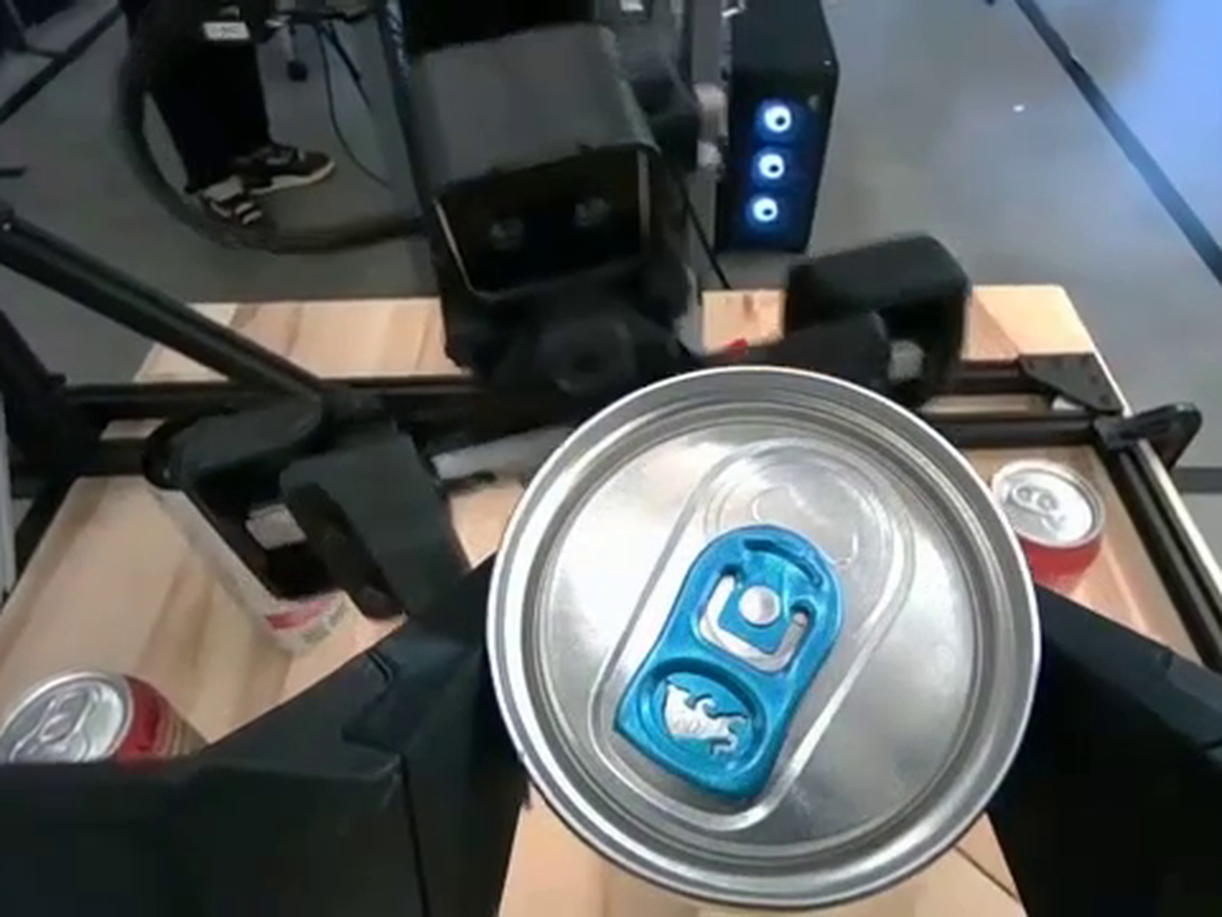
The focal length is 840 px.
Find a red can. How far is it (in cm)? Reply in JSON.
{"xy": [1052, 505], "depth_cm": 41.6}
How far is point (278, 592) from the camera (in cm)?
21.4
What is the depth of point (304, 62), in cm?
281.4
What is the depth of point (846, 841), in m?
0.072
